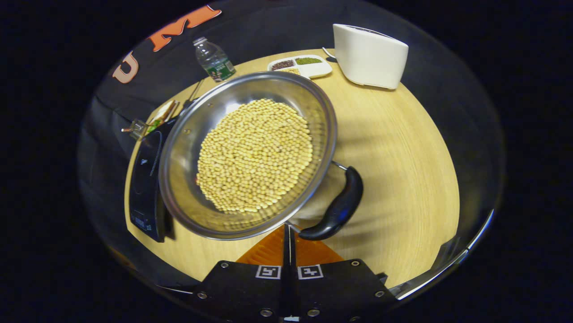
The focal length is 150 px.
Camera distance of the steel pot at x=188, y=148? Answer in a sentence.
Along the camera's viewing axis, the steel pot at x=188, y=148 is 0.222 m out.

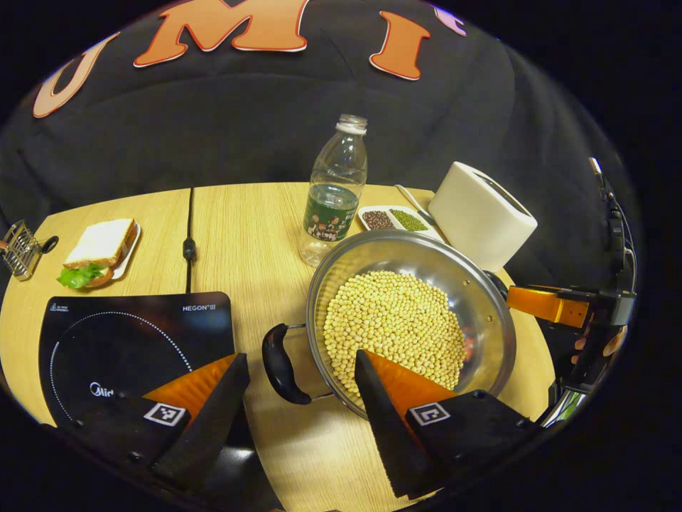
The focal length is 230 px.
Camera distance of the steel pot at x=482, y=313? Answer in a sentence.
Along the camera's viewing axis, the steel pot at x=482, y=313 is 0.265 m out.

